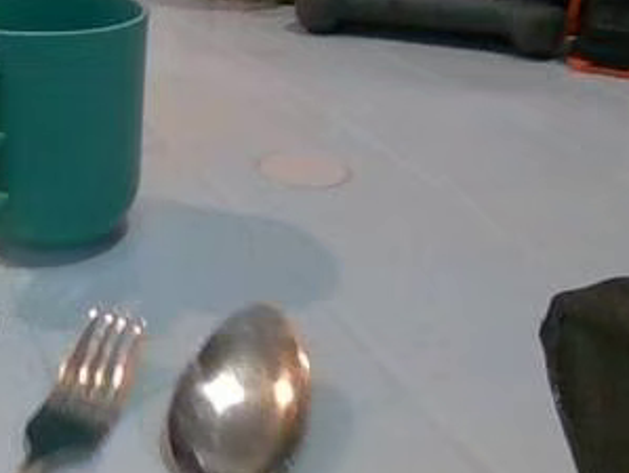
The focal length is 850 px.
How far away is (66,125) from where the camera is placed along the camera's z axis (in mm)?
299

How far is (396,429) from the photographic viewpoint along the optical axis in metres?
0.27

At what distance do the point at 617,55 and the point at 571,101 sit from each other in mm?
77

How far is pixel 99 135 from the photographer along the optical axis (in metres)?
0.31

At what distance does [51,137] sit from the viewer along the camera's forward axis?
298mm

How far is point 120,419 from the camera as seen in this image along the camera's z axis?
253mm

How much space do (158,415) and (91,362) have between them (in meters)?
0.03

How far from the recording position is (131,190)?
343mm

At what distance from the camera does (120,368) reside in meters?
0.26

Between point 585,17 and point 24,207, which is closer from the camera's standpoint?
point 24,207

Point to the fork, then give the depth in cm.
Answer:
[55, 436], 24.0 cm

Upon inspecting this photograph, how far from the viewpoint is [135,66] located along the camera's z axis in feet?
1.03

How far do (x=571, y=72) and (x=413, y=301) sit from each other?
1.219 ft

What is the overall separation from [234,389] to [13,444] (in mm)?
67

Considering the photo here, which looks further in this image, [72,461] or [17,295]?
[17,295]

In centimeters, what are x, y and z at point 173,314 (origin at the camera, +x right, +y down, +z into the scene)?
(-5.2, 2.8, 31.0)

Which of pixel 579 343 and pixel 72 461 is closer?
pixel 579 343

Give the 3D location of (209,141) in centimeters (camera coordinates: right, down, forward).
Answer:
(-5.8, -5.2, 46.7)
